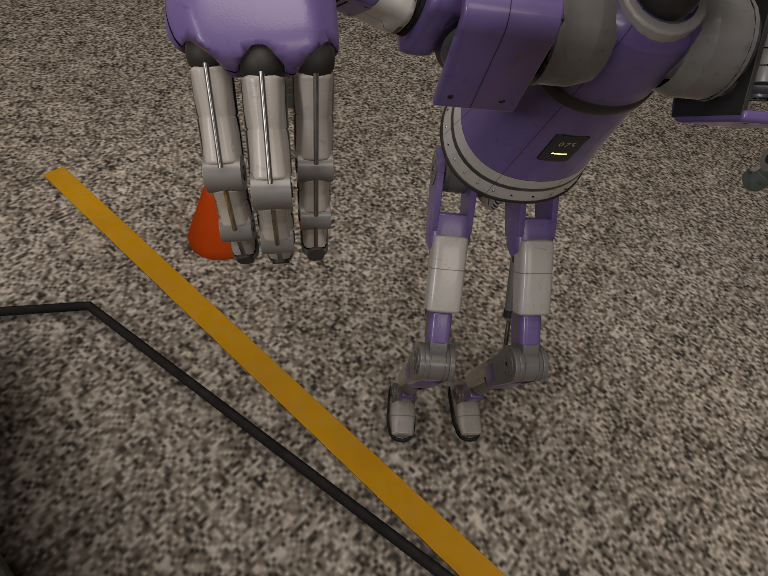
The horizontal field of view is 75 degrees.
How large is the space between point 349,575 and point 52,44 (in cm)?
287.4

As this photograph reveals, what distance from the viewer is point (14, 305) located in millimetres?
1572

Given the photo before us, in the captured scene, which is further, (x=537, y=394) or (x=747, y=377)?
(x=747, y=377)

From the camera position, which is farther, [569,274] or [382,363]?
[569,274]

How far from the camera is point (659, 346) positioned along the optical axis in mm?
1805

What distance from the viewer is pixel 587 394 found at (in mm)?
1634

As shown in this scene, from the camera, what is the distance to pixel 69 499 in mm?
1240

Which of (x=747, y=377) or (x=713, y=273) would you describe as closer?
(x=747, y=377)

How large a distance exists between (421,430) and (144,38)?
2602 mm

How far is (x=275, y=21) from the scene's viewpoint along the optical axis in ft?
0.612

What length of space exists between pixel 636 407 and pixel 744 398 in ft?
1.351

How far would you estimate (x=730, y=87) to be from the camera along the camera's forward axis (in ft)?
2.025

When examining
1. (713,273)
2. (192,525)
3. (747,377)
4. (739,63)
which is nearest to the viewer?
(739,63)

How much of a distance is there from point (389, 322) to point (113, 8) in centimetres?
264.6

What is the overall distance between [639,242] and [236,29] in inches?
90.41

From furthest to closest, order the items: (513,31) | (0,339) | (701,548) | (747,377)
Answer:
(747,377) → (0,339) → (701,548) → (513,31)

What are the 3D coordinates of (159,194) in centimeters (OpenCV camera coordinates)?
(-87.9, -36.6, 197.7)

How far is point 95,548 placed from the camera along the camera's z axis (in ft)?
3.874

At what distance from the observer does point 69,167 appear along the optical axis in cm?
201.0

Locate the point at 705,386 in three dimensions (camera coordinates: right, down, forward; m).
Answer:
(1.092, 0.335, 1.716)

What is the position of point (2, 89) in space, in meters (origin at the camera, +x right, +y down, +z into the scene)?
(-1.726, -0.898, 2.286)

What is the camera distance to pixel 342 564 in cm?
122.6

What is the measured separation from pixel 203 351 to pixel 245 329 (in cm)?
14.5
